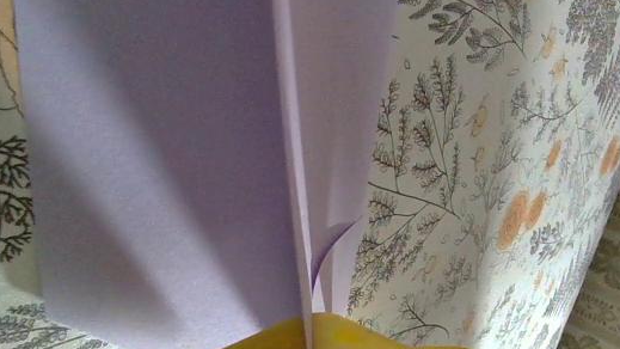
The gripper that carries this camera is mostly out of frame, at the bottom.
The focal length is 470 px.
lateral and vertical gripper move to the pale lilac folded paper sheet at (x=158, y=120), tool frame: Left by 3 centimetres, up by 4 centimetres.
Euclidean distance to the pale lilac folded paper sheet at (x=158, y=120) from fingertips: 5 centimetres.
